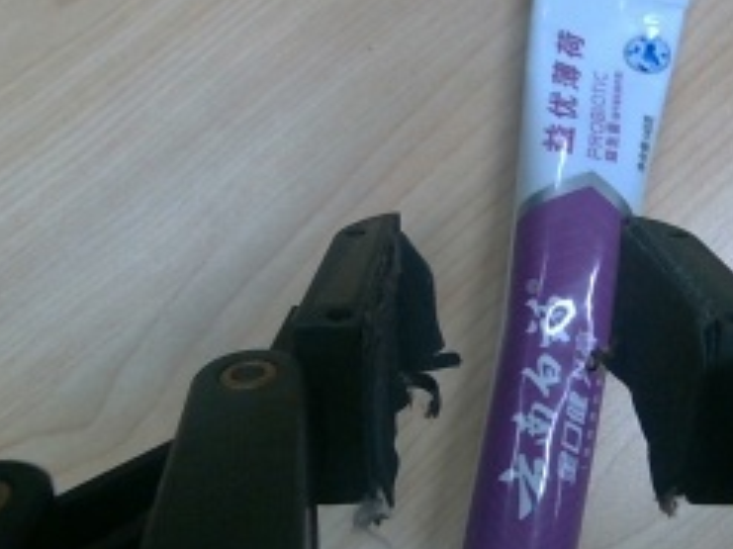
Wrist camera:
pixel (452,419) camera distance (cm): 18.4
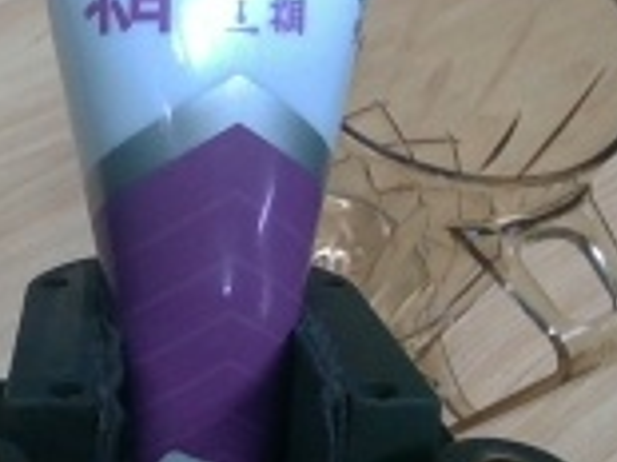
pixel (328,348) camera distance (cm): 8.8
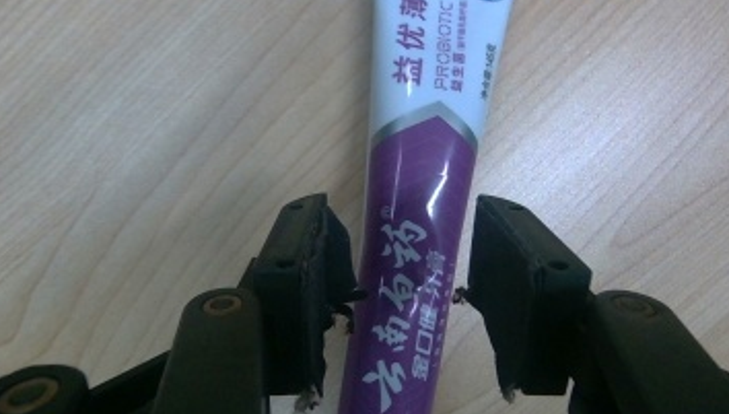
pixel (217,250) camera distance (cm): 14.7
